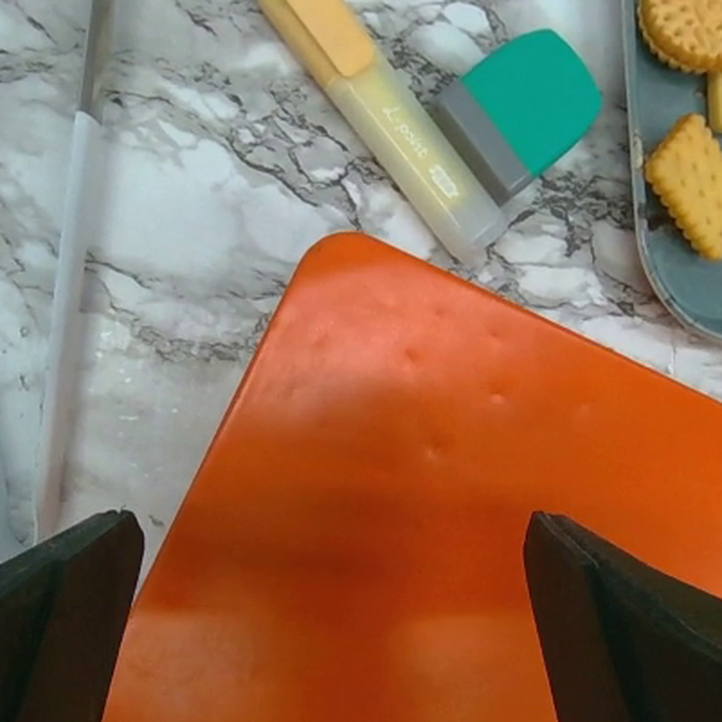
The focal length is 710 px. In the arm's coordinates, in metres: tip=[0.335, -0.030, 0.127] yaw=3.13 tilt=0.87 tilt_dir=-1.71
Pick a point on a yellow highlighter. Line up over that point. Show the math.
Yellow highlighter: pixel (323, 31)
Going straight down, the gripper lands at: (298, 488)
Offset right in the image ≈ 0.006 m
Offset up in the image ≈ 0.156 m
Image right, in the arm's axes = (cos(yaw), sin(yaw)) = (cos(3.13), sin(3.13)) = (-1.000, 0.012)
Image up, in the arm's axes = (-sin(yaw), cos(yaw)) = (-0.012, -1.000)
Move = offset right × image right + offset up × image up = 0.006 × (-1.000, 0.012) + 0.156 × (-0.012, -1.000) = (-0.008, -0.156) m
Goal = tip + move = (0.335, -0.030) + (-0.008, -0.156) = (0.327, -0.186) m
Length of the move = √((-0.008)² + (-0.156)²) = 0.156 m
Lined up before the move (within 0.02 m)? 0.156 ≥ 0.02, so no
